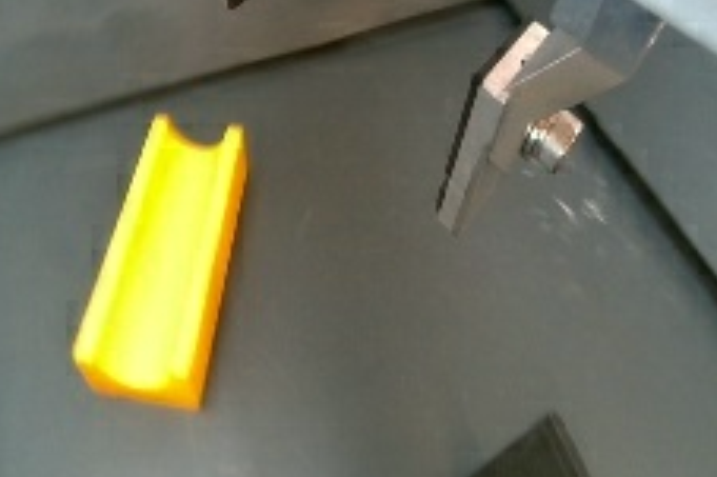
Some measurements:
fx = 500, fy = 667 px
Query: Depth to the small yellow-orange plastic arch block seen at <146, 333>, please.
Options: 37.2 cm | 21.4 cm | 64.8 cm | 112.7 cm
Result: 21.4 cm
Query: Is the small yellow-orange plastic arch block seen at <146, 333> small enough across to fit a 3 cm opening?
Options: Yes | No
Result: No
